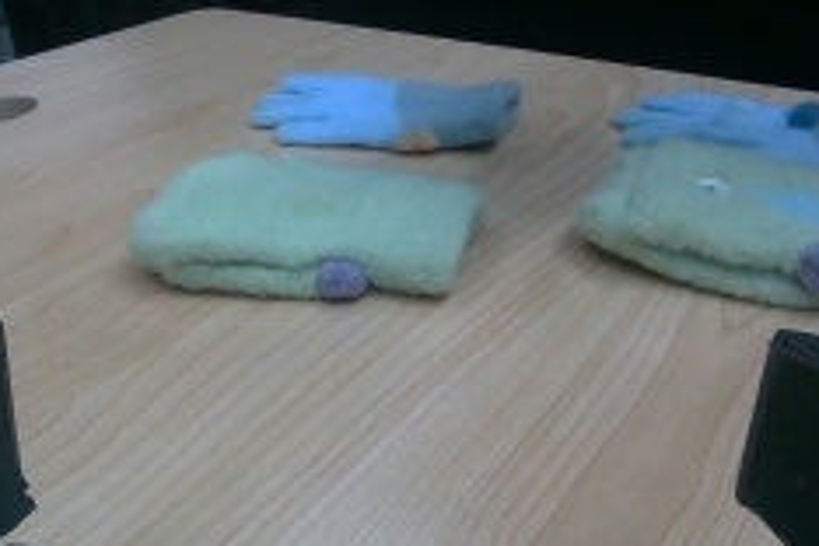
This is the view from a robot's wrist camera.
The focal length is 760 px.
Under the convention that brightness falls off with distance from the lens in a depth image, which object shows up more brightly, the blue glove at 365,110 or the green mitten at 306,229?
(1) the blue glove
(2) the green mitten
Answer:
2
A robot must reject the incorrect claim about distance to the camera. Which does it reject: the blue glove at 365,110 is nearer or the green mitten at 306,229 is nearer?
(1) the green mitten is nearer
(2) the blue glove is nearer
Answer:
2
